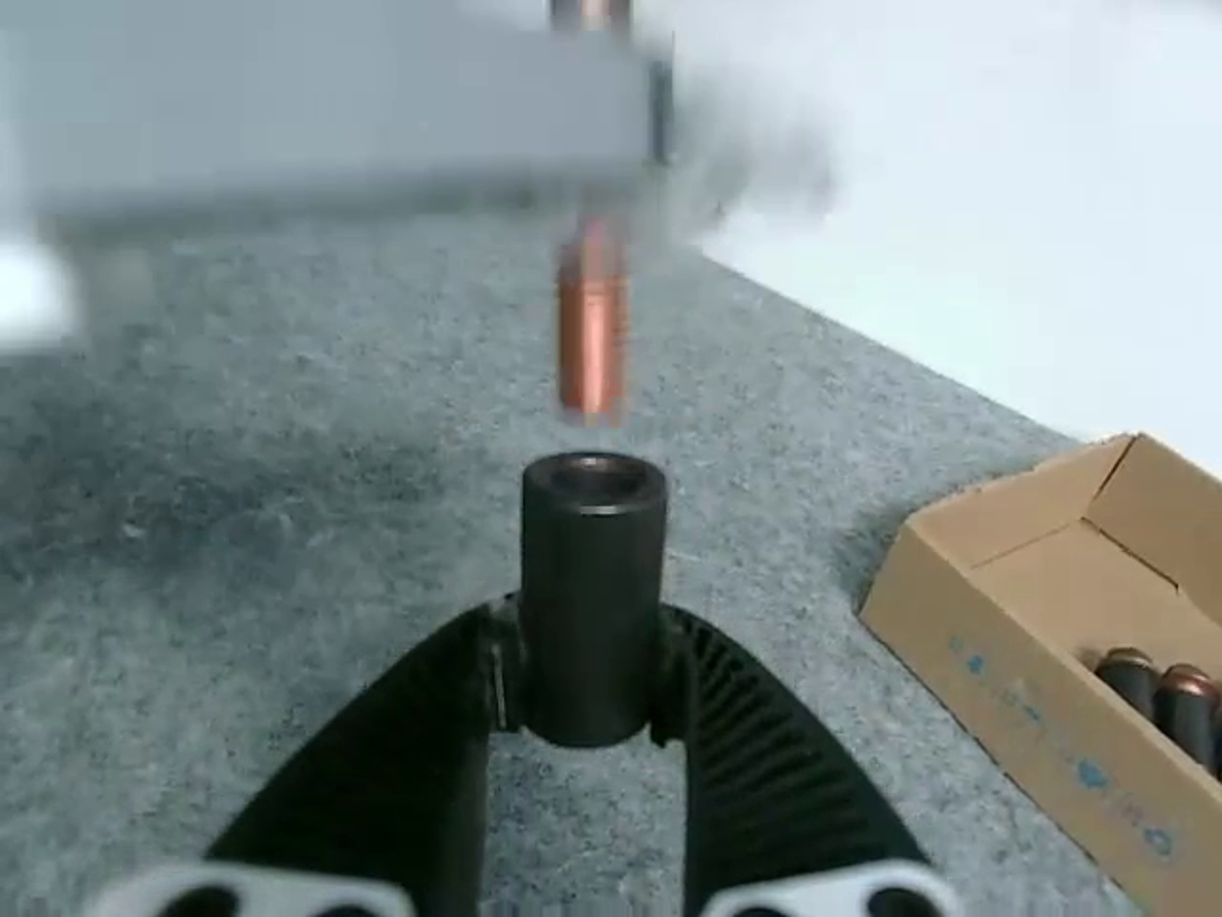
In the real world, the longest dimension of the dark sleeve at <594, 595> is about 41 mm.
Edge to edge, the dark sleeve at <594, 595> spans 20 mm.
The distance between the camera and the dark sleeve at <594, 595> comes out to 112 mm.
